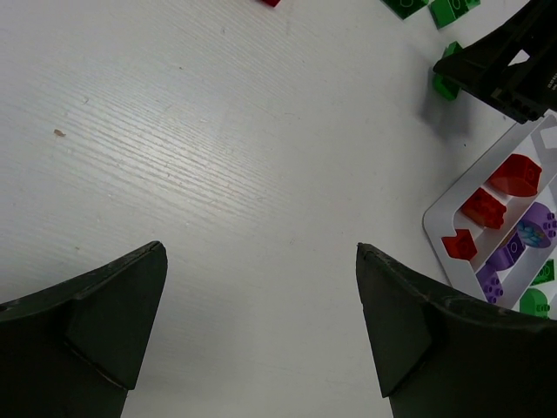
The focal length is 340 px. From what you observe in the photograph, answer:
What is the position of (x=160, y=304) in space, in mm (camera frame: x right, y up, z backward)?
(-85, -70, -260)

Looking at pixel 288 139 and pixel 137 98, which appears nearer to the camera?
pixel 137 98

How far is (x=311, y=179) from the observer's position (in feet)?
1.059

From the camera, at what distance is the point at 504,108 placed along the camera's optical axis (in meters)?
0.340

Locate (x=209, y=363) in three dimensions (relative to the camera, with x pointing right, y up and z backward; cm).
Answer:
(-5.1, -12.3, -27.7)

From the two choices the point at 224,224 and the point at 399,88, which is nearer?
the point at 224,224

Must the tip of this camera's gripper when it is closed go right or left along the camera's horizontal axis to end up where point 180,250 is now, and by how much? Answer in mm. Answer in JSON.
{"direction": "left", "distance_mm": 66}

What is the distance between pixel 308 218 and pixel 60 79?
22.2 cm

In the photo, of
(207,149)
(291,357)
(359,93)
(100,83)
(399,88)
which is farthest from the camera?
(399,88)

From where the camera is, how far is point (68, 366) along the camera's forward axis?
3.12 inches

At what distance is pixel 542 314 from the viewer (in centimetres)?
46.0

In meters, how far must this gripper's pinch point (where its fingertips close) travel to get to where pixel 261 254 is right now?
0.151

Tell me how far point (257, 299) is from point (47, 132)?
0.201 meters

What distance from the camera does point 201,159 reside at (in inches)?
10.87

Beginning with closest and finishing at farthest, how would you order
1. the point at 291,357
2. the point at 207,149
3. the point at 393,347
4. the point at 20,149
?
1. the point at 393,347
2. the point at 20,149
3. the point at 207,149
4. the point at 291,357

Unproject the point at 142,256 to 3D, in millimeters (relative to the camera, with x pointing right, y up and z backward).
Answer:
(-47, -16, -123)

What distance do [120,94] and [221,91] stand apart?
7.9 cm

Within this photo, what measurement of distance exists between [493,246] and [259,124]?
318mm

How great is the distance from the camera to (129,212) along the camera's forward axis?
0.251 metres

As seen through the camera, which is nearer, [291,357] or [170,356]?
[170,356]

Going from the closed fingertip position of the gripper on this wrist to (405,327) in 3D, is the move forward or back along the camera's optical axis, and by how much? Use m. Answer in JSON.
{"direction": "back", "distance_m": 0.056}

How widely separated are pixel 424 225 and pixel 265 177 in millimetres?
207

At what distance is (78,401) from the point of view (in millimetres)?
84

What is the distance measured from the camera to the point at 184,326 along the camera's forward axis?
0.881ft

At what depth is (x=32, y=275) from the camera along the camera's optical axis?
224mm

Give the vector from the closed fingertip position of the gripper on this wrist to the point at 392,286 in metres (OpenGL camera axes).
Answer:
(0.042, -0.005, 0.047)

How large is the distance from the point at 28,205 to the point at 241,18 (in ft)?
0.730
